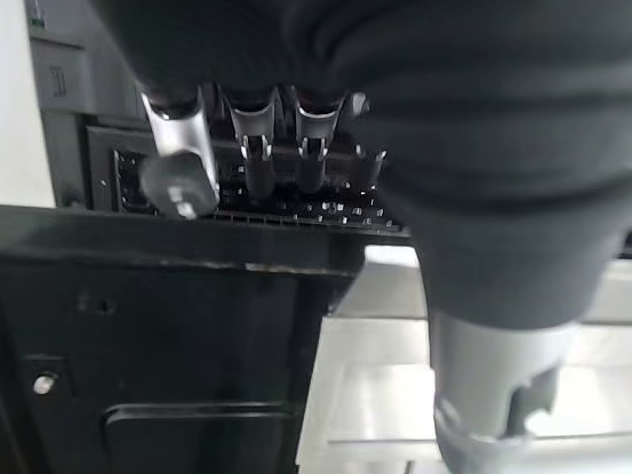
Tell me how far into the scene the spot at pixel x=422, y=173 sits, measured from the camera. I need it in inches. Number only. 2.5
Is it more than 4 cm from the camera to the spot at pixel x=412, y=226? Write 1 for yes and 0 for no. 1
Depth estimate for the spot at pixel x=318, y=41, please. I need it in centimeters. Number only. 6.1
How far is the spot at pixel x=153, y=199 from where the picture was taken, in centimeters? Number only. 11.4
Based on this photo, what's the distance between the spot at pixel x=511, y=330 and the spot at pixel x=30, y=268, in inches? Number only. 5.2
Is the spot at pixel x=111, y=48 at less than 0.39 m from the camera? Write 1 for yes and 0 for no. 1
